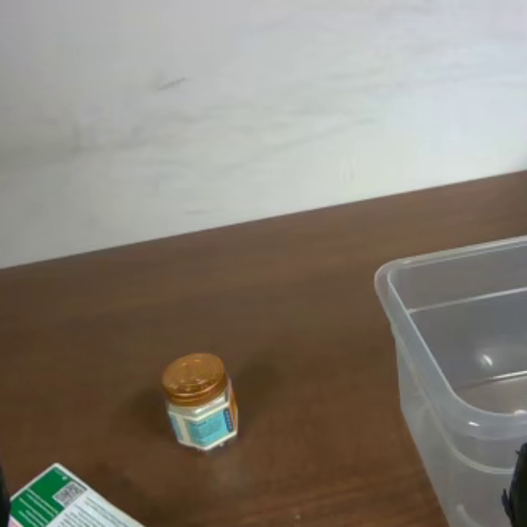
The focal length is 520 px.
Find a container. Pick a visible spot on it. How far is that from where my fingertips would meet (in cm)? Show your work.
Where the fingertips would meet: pixel (259, 475), depth ≈ 9.5 cm
Container: pixel (195, 379), depth ≈ 31.4 cm
Forward = object depth − fingertip depth = 31.4 − 9.5 = 21.9 cm
Right of the fingertips ≈ -4.1 cm
Down from the fingertips ≈ 2.0 cm
Straight-line distance = √(forward² + right² + down²) = √(21.9² + (-4.1)² + 2.0²) = 22.4 cm
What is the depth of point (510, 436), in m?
0.203
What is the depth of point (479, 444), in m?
0.210
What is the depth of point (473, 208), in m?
0.571
